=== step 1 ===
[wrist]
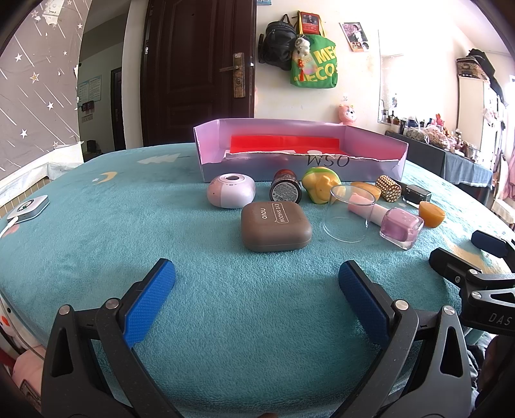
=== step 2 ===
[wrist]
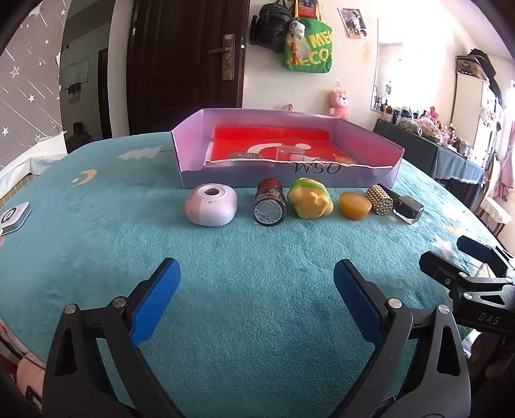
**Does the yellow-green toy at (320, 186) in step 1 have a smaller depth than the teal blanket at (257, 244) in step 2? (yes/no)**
No

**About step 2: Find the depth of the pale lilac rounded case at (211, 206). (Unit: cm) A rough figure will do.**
16

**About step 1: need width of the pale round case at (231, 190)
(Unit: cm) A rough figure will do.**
4

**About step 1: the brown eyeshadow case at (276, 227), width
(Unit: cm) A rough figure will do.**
5

